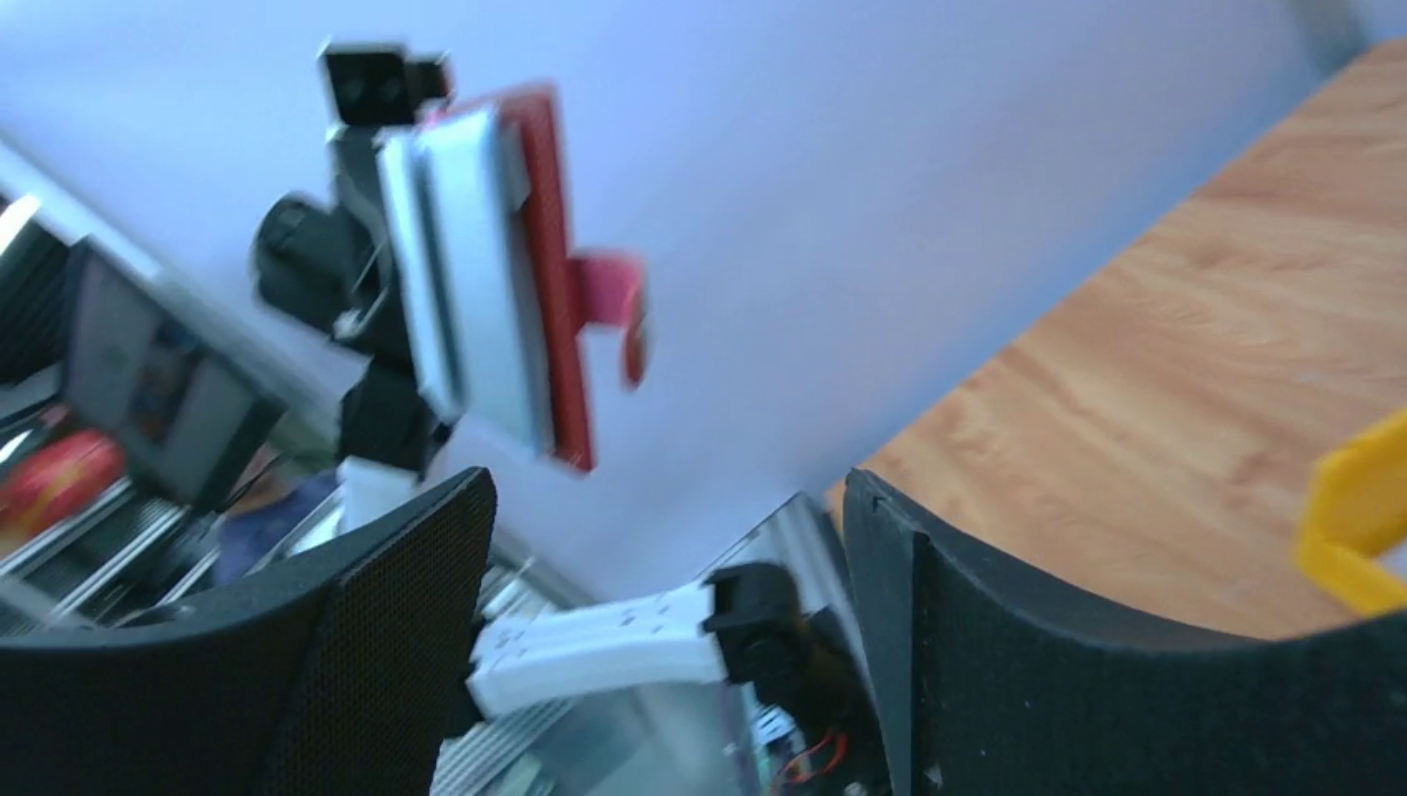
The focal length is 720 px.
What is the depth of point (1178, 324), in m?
0.610
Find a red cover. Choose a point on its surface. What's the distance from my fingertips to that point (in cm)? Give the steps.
Where the fingertips would meet: pixel (668, 488), depth: about 14.9 cm
Red cover: pixel (55, 481), depth: about 359.5 cm
Ahead = object depth - fingertip depth = 359.5 - 14.9 = 344.6 cm
Right of the fingertips: about -325.7 cm
Down from the fingertips: about 42.7 cm
Straight-line distance = sqrt(ahead^2 + right^2 + down^2) = sqrt(344.6^2 + (-325.7)^2 + 42.7^2) = 476.1 cm
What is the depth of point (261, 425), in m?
0.642
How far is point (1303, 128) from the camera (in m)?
0.669
